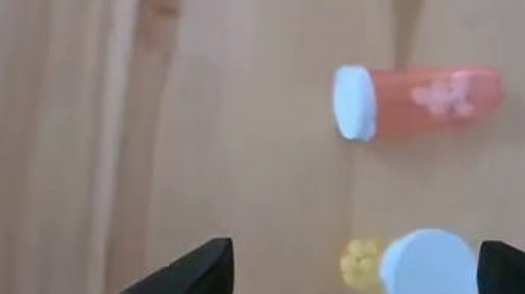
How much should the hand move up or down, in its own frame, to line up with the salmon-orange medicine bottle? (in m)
0.015 metres up
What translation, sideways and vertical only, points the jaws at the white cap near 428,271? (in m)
0.017 metres to the right; 0.009 metres down
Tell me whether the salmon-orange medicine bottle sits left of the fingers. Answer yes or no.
no
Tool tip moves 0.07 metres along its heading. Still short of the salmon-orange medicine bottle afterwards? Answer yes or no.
yes
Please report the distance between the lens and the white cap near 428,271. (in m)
0.125 metres
